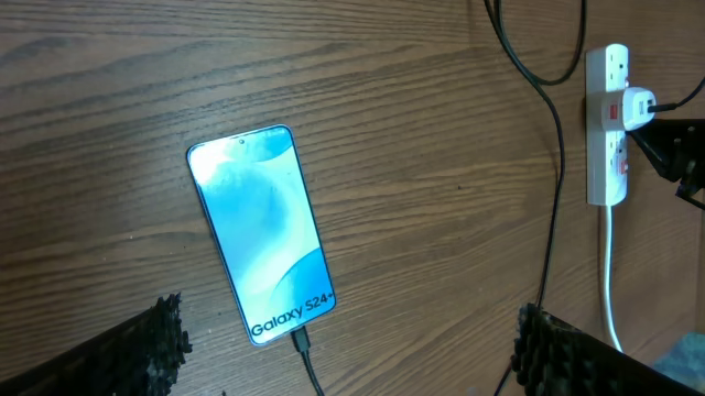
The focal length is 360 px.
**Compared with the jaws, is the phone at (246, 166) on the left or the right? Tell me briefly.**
Should be left.

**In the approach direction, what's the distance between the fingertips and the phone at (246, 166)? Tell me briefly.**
Approx. 6.6 inches.

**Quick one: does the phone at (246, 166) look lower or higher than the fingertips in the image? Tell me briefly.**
The phone at (246, 166) is higher in the image.

